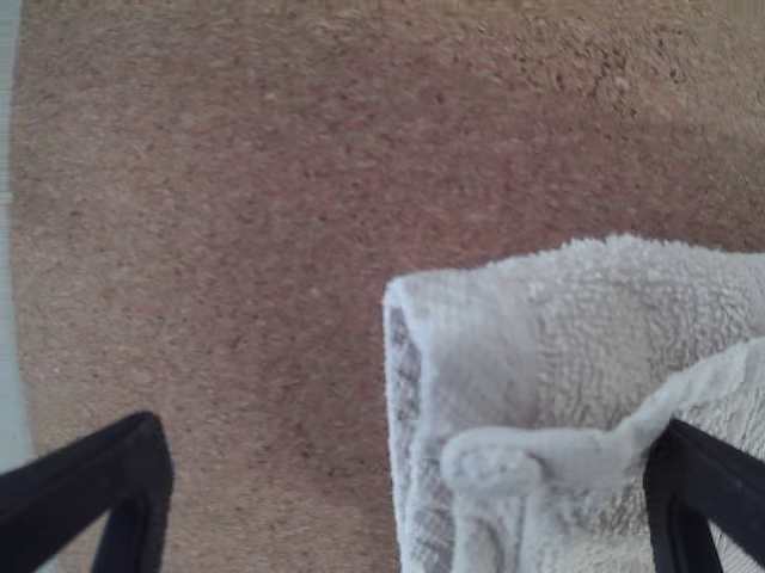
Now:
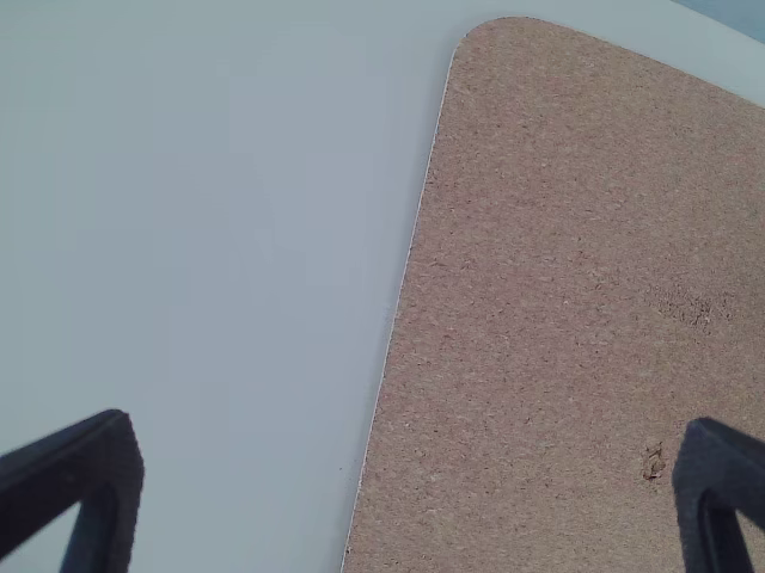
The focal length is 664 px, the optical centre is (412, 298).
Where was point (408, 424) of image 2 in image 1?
[57, 369]
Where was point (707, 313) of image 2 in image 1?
[622, 73]
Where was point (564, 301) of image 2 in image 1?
[273, 96]
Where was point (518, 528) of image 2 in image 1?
[271, 525]
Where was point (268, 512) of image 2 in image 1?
out of view
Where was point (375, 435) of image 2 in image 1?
[26, 390]
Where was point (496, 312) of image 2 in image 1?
[146, 149]
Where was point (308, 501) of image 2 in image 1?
out of view
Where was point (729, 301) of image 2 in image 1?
[674, 47]
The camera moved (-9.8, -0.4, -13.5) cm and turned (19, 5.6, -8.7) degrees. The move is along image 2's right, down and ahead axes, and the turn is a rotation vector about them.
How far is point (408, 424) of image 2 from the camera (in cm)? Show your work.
In image 1: (57, 369)
Lens distortion: too large to triangulate
Estimated depth ≈ 24.7 cm
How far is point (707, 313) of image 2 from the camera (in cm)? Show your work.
In image 1: (622, 73)
Lens distortion: too large to triangulate
Estimated depth ≈ 26.8 cm
